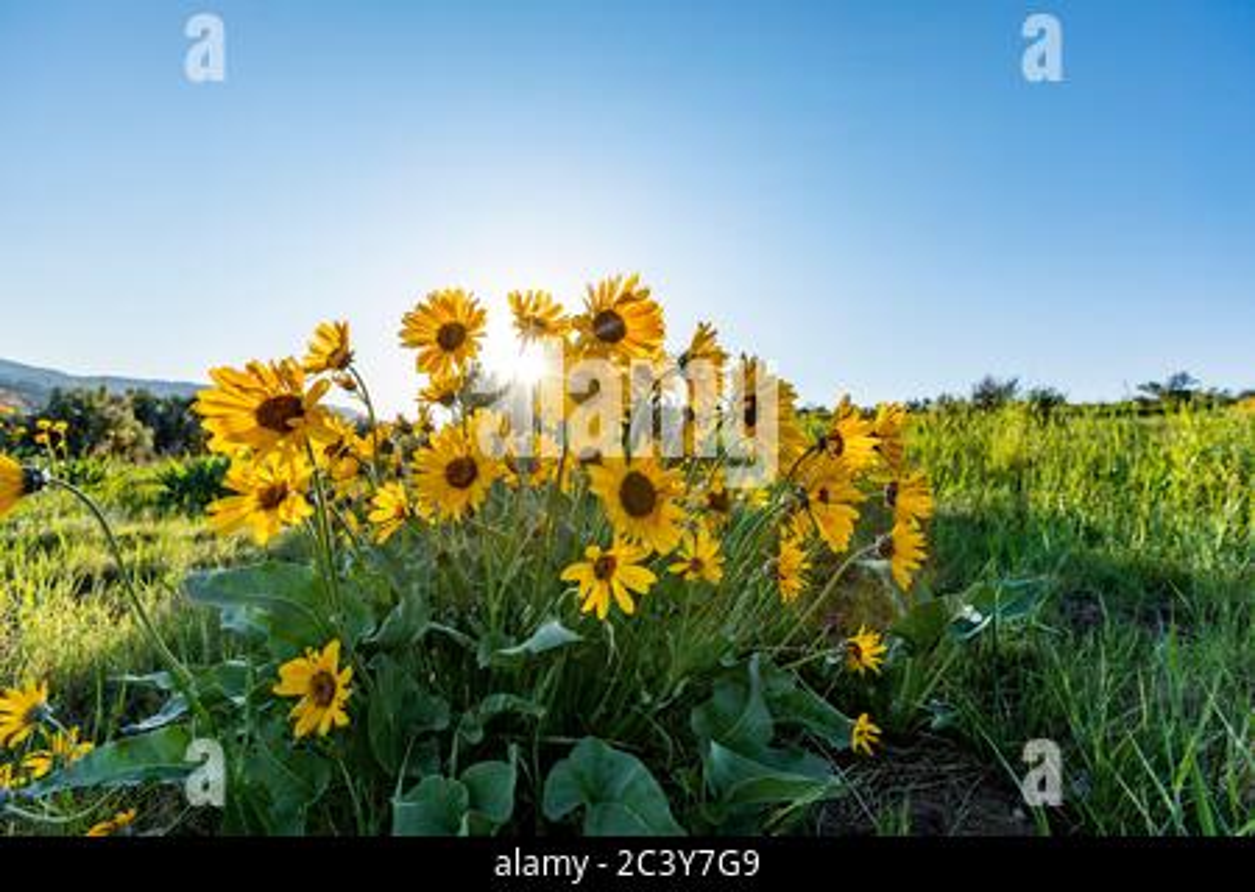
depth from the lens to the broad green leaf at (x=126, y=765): 30 inches.
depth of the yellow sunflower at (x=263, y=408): 28 inches.
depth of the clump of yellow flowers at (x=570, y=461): 32 inches.
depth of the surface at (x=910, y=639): 38 inches.
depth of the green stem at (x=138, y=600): 29 inches.
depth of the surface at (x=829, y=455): 33 inches.
